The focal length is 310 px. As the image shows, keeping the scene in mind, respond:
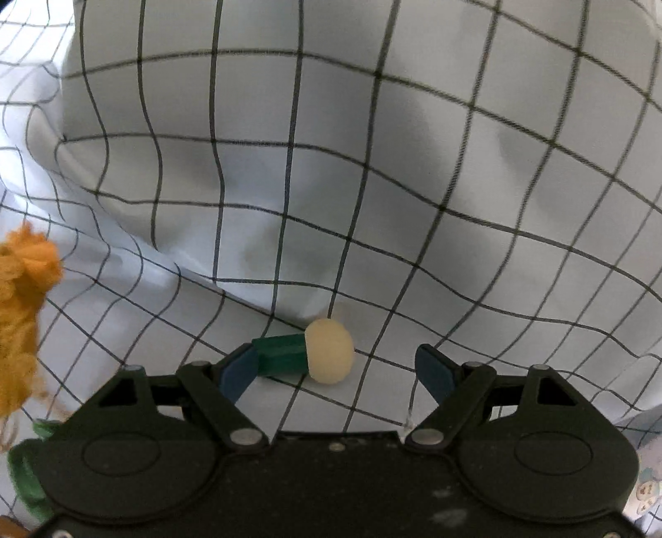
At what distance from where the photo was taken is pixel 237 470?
4.6 cm

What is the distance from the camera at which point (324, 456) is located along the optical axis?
5.2cm

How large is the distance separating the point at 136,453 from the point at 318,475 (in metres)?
0.04

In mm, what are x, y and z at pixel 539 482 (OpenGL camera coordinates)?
(36, -38, -37)

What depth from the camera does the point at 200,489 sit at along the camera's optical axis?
0.04 m

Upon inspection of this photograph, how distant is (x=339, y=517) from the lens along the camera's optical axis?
0.04 m

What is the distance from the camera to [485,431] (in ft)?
0.18

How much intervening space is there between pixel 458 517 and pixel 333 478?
0.076 ft

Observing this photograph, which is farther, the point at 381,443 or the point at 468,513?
the point at 381,443

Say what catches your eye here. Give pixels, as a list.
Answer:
- cloth (372, 165)

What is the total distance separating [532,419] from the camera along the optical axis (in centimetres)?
5.5

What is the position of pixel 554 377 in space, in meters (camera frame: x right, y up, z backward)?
(0.063, -0.030, -0.071)

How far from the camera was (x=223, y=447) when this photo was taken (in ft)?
0.17

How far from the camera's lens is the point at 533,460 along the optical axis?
4.3cm
